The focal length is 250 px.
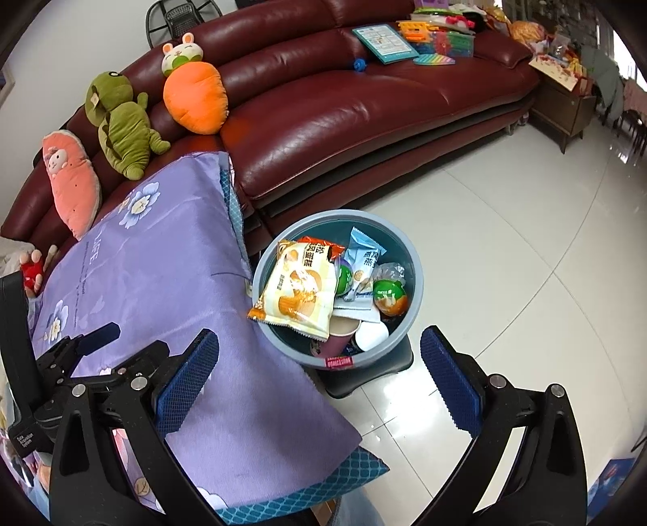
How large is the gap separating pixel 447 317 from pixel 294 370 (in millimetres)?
565

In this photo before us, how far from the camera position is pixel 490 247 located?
29.15 inches

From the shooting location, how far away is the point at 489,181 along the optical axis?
35.06 inches

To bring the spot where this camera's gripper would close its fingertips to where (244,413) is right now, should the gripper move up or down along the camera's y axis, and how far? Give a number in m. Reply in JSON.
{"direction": "down", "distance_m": 0.113}

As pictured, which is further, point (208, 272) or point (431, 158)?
point (431, 158)

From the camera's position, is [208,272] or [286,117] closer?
[208,272]

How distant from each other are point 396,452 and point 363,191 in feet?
2.656

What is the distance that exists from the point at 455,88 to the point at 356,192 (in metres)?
0.574

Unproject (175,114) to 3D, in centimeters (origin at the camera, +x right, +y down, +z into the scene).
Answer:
(-54.3, -54.9, 69.7)

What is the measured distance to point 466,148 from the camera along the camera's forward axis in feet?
3.367

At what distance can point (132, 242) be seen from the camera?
1.277 feet

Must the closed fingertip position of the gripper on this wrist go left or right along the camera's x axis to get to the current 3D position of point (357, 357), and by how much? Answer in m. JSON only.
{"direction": "right", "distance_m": 0.041}

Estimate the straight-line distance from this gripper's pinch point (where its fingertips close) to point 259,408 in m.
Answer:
0.147

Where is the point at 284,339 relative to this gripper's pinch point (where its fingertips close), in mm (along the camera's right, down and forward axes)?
(-48, 67, 184)

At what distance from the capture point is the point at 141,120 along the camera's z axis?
642 millimetres

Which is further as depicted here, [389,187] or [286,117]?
[389,187]

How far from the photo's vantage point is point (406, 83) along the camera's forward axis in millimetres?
645

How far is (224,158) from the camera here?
0.569 meters

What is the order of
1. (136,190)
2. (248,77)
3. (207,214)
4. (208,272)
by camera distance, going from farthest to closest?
1. (248,77)
2. (136,190)
3. (207,214)
4. (208,272)

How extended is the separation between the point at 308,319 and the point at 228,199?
385mm

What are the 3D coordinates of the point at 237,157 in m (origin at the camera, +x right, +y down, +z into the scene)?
(-0.220, -0.273, 0.595)

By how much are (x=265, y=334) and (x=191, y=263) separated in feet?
0.474

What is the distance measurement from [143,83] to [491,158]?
64.92 inches

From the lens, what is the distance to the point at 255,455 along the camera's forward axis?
0.177 metres

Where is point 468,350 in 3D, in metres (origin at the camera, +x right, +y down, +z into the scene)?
(0.432, 0.261, 0.597)

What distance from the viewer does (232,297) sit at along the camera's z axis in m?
0.298

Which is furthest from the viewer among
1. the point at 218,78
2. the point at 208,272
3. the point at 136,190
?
the point at 218,78
